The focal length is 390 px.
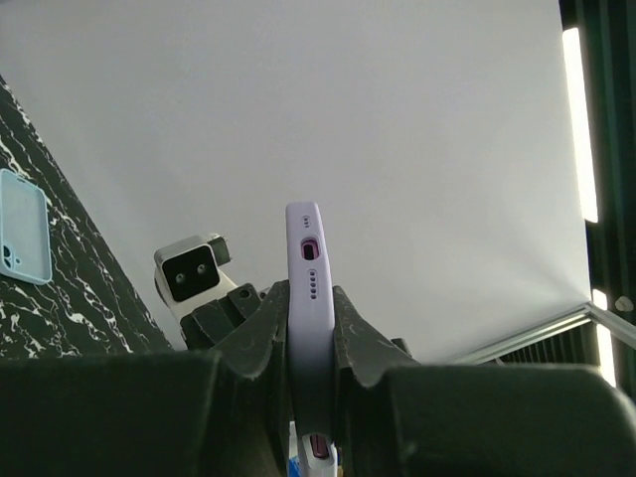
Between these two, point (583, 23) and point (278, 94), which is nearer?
point (278, 94)

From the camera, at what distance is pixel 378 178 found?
0.782 metres

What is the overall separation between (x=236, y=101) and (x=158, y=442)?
2.419ft

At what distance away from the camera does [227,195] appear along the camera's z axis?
0.763m

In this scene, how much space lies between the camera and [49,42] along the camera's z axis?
642 millimetres

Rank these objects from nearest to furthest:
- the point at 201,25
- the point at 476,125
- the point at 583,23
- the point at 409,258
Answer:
the point at 201,25 → the point at 476,125 → the point at 409,258 → the point at 583,23

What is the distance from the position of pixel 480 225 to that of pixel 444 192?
0.118 metres

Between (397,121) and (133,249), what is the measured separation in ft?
1.881

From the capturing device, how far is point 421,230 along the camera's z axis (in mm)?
834

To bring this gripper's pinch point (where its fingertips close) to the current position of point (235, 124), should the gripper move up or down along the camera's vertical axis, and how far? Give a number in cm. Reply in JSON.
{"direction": "up", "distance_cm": 23.7}

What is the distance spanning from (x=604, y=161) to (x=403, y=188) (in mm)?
2070

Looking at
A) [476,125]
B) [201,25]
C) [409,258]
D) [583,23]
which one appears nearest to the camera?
[201,25]

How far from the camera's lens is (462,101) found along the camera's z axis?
74.3 cm

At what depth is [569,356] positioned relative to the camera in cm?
357.2

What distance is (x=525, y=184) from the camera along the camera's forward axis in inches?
32.26

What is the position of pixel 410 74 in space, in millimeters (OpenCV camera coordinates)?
(170, -312, 715)

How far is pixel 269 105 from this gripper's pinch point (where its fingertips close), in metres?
0.631

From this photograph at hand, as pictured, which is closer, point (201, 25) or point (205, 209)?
point (201, 25)

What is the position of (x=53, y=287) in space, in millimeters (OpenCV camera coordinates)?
(-363, 62, 522)

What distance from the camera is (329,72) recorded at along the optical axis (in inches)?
27.59

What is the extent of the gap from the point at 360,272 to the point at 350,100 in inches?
14.13

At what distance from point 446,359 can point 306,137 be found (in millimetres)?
642

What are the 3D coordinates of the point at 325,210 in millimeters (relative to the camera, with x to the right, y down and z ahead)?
(12, -65, 795)

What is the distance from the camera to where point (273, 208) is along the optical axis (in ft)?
2.566

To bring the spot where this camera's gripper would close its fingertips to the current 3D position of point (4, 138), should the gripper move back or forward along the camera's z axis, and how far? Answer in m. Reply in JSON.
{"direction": "forward", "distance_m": 0.393}

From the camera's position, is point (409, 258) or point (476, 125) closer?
point (476, 125)

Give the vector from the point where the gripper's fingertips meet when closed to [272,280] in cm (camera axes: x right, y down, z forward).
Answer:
(-9.9, 6.4, 69.1)
